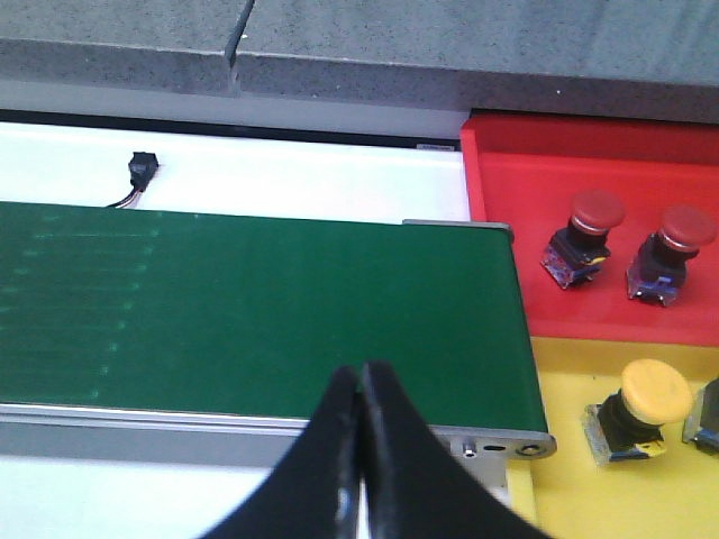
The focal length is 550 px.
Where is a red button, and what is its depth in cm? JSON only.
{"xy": [598, 210], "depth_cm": 39.8}
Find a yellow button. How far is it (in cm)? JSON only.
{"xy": [657, 398], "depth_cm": 30.1}
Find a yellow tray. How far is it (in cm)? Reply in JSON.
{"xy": [663, 496], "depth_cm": 34.2}
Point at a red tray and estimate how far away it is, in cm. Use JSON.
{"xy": [528, 162], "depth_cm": 54.9}
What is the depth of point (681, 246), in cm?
39.1
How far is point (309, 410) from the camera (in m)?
0.299
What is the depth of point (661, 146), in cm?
54.0
